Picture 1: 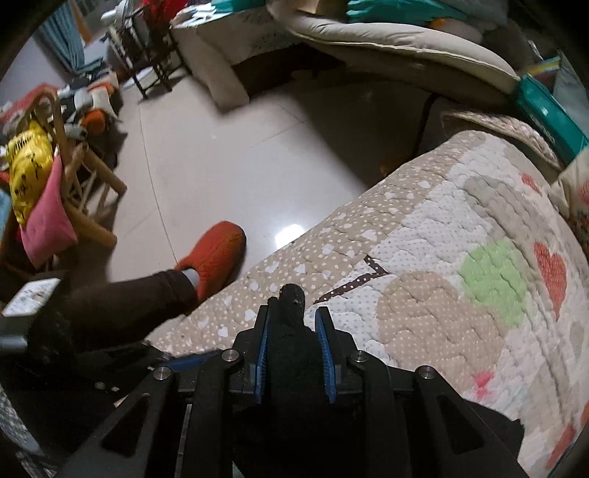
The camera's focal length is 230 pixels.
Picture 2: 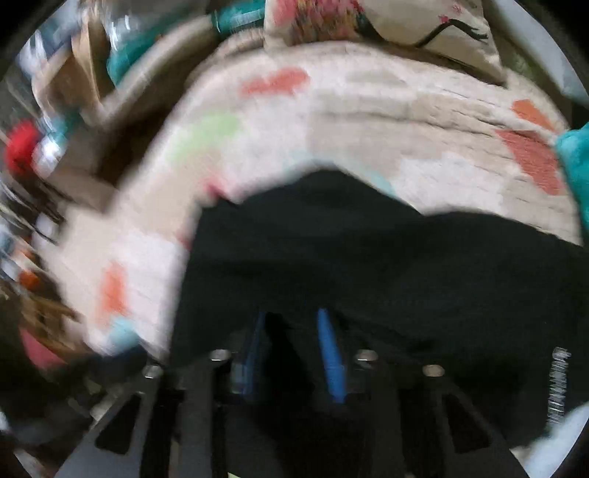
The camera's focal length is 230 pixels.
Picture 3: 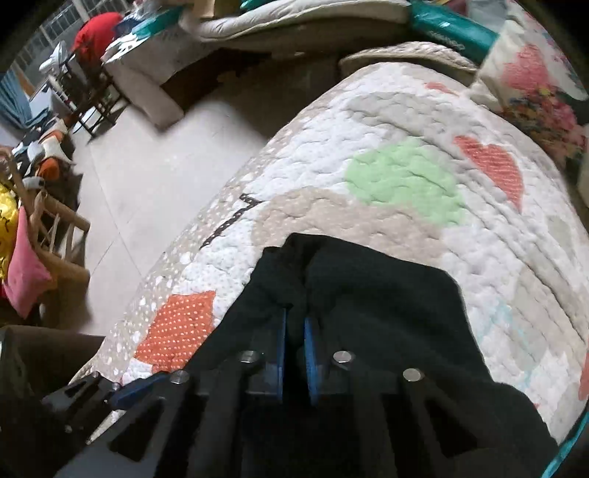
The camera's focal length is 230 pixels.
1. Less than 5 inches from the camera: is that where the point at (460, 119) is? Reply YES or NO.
NO
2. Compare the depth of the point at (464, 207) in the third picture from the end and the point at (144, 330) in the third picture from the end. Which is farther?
the point at (144, 330) in the third picture from the end
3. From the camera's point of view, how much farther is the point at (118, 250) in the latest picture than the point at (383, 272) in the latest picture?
around 19.0 inches
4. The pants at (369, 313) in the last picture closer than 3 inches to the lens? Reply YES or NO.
NO
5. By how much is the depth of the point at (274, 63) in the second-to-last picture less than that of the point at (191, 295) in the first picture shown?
6.9 inches
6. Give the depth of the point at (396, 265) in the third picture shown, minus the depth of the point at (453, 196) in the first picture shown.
-2.2 inches
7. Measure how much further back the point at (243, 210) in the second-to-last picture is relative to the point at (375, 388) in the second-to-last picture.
around 4.2 inches
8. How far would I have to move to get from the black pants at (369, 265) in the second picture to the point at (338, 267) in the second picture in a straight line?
around 0.7 inches
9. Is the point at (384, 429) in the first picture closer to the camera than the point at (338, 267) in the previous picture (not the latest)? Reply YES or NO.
YES
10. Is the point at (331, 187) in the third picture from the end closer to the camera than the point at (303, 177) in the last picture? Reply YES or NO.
NO
